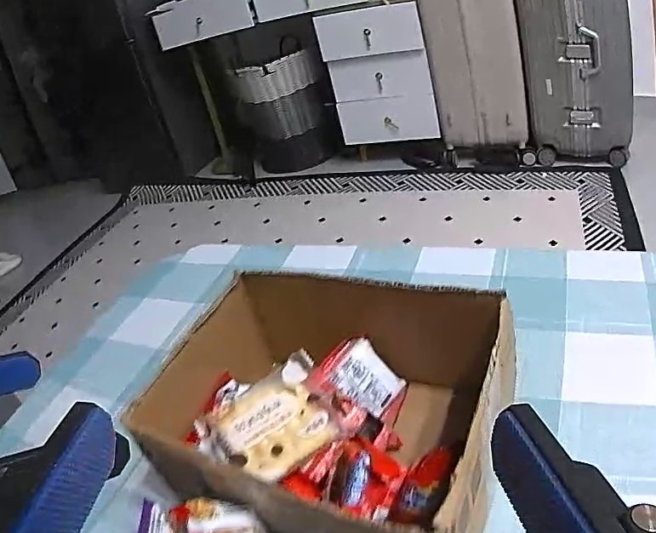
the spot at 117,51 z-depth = 2058 millimeters
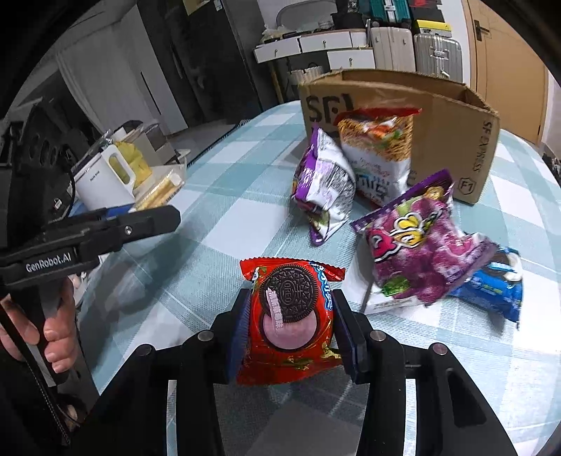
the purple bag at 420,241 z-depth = 118 millimeters
